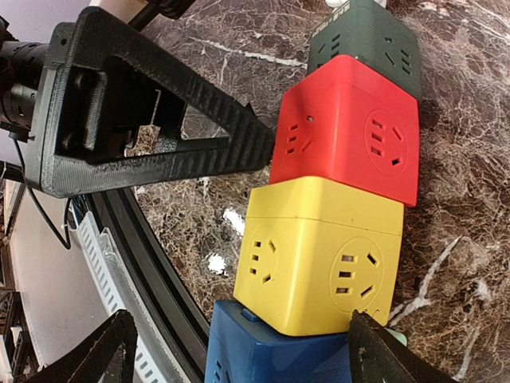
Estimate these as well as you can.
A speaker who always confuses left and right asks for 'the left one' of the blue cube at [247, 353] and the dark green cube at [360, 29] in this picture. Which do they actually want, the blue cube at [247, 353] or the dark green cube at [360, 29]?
the dark green cube
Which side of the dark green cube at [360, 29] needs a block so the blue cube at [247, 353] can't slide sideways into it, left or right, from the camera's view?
left
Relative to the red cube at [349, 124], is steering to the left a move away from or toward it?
away from
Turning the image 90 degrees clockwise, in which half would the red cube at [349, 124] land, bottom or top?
bottom
